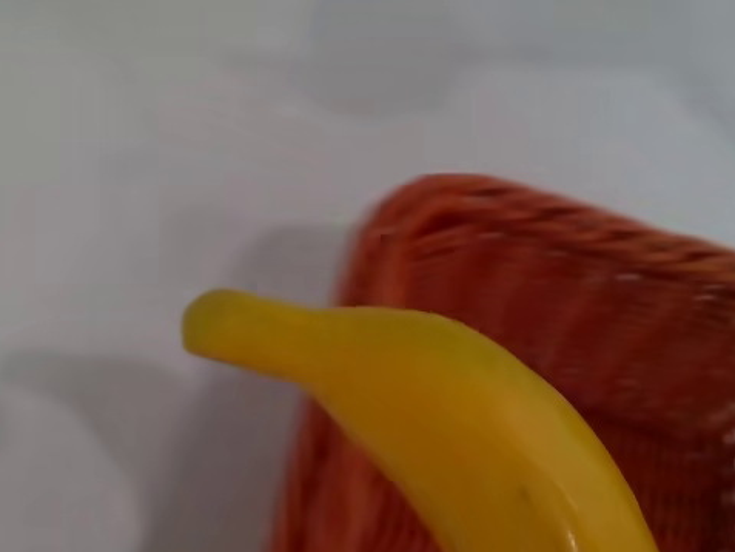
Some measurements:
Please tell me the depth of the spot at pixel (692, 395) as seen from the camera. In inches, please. 13.5
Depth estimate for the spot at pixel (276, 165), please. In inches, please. 14.8
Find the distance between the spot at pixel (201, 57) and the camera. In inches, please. 15.2
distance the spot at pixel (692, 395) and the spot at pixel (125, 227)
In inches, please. 8.6
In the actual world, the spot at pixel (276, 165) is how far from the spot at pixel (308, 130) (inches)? 0.9
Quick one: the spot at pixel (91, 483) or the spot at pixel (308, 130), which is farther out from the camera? spot at pixel (308, 130)
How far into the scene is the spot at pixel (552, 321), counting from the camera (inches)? 12.7
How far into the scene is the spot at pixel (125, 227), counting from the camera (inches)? 13.9
